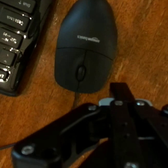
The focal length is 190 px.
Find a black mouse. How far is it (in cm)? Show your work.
Position in the image: (86, 43)
Edges: (57, 39), (117, 47)
Span in the image = sqrt((117 - 57)^2 + (47 - 39)^2) = 61 px
Real span ≈ 6.1 cm
Depth = focal length * real span / span in the image = 190 * 6.1 / 61 = 19.0 cm
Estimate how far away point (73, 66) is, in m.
0.188
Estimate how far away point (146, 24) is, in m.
0.215
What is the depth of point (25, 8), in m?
0.188
